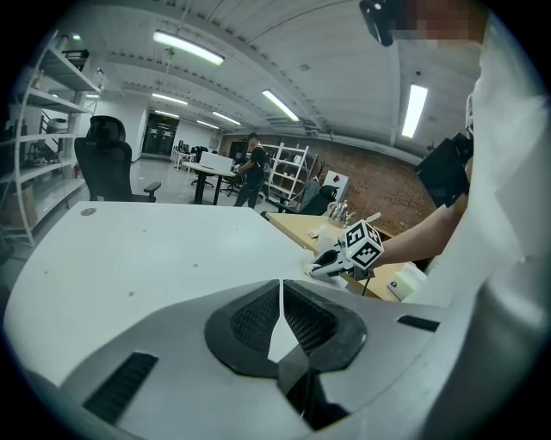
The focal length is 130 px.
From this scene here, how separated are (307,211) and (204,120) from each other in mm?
6032

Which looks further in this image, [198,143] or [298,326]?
[198,143]

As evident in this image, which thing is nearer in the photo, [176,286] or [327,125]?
[176,286]

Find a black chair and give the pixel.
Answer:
(108, 158)

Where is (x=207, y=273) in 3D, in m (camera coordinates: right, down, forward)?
(-0.149, 0.117, 0.243)

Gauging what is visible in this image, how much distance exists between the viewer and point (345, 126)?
2809 millimetres

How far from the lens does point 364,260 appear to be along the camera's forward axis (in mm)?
252

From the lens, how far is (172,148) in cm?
444.4

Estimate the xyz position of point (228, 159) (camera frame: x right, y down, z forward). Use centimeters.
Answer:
(-79.8, -94.3, 189.4)

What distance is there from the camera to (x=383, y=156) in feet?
8.60

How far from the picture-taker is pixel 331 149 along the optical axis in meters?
3.43

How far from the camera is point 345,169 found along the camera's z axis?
3.22 m

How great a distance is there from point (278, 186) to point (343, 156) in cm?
215.3

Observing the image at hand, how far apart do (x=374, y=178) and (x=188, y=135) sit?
23.206 feet

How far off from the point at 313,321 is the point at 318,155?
4.28 m

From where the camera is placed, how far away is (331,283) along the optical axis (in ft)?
1.13

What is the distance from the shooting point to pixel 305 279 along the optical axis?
331mm

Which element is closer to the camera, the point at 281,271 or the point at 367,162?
the point at 281,271
